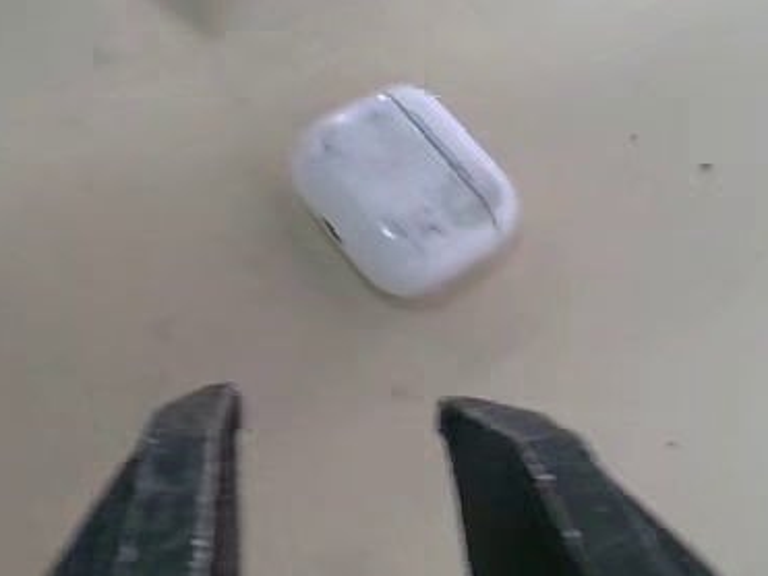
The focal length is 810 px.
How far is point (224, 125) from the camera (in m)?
0.208
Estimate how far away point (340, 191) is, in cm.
20.0
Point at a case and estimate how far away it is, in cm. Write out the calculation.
Position in the image: (404, 191)
Opposite edges: (338, 109), (470, 270)
Size in the image = √((470 - 338)² + (270 - 109)²) = 208 px
Actual size ≈ 5.3 cm
Depth = focal length · actual size / size in the image = 810 · 5.3 / 208 = 20.6 cm
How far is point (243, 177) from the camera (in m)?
0.202
